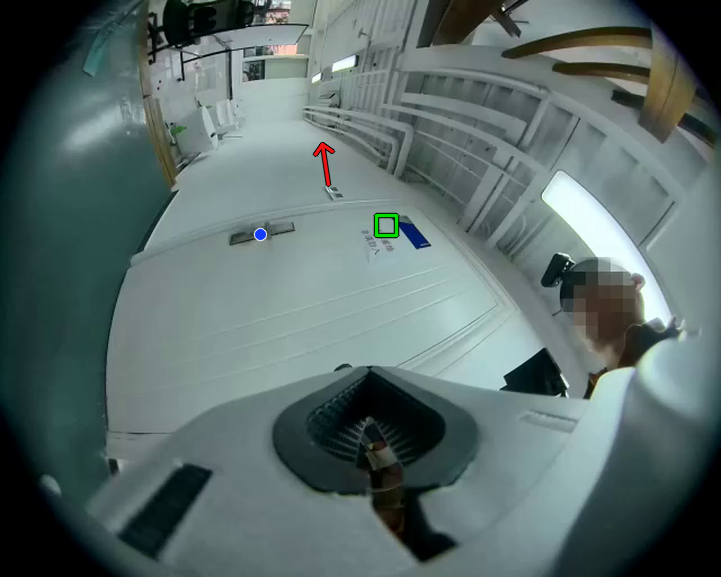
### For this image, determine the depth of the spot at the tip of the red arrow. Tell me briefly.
Looks like 201.3 cm.

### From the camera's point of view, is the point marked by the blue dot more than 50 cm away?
Yes

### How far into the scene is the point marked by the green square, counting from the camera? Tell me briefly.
Maybe 98.0 cm.

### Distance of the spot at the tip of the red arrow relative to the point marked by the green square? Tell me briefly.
Estimated: 211.7 cm.

